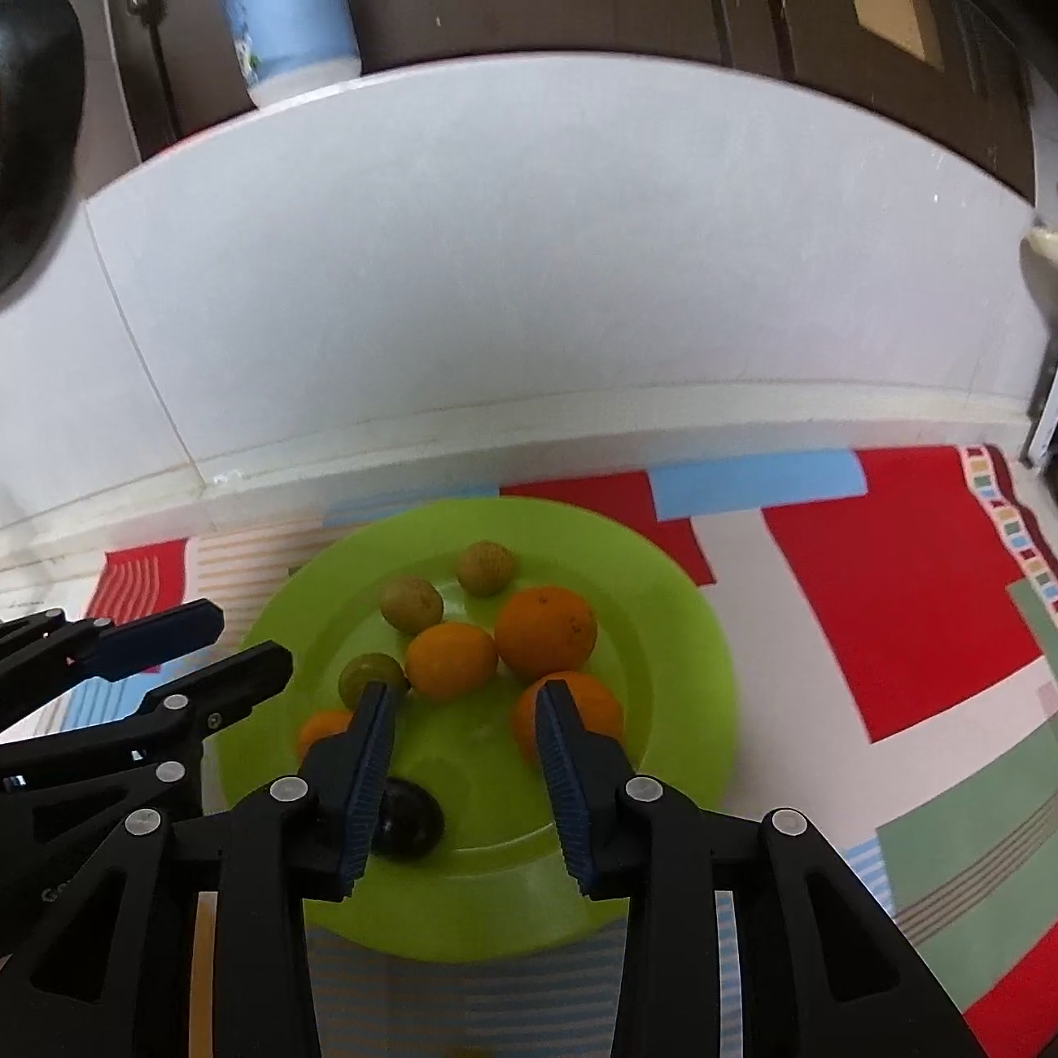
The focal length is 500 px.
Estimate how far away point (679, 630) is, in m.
0.197
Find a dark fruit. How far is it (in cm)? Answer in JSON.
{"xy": [409, 828], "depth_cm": 14.8}
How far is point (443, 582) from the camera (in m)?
0.250
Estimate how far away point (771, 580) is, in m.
0.224
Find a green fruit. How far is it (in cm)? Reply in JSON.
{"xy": [351, 674], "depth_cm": 20.1}
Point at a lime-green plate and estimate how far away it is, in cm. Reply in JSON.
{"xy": [496, 890], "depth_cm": 14.3}
